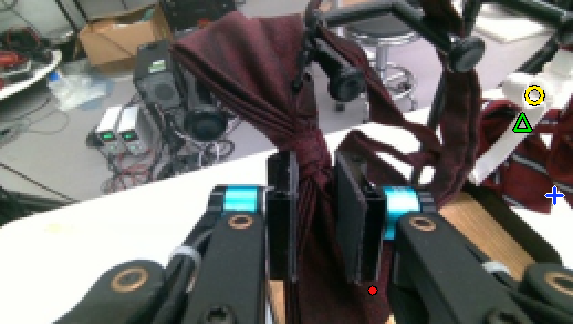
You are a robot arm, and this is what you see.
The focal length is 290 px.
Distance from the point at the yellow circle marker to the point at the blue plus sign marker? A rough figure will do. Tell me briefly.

Around 12 centimeters, point to point.

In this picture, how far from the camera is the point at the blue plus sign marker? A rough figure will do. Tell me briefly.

Maybe 22 centimeters.

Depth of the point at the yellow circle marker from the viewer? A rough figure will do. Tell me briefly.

It's 15 centimeters away.

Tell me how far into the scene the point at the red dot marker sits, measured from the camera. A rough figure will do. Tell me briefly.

About 9 centimeters.

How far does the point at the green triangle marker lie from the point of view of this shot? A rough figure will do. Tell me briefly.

Looks like 17 centimeters.

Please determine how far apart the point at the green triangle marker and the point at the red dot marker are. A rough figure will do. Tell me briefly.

approx 15 centimeters

